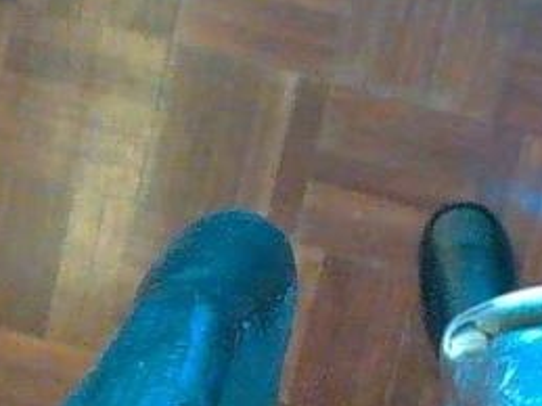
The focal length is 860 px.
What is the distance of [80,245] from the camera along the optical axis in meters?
0.71

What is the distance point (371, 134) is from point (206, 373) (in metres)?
0.60

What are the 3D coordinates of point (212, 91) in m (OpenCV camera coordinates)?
(-0.044, -0.087, 0.681)

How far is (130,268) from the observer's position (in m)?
0.71

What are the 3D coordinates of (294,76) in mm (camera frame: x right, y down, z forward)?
(19, -98, 669)

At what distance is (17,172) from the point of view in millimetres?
719

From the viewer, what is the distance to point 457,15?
0.64 metres

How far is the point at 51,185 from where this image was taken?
2.347ft

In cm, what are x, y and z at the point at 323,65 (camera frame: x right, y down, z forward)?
(4.2, -10.6, 66.4)

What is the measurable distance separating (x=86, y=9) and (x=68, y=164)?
0.401ft

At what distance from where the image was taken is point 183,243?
0.10 m

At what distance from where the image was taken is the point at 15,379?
732 mm

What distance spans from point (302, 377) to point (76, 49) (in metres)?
0.31

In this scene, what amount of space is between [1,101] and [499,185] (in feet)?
1.30

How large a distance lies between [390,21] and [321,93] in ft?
0.25

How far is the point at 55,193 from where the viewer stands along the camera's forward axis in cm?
71.6

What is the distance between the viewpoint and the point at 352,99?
26.05 inches
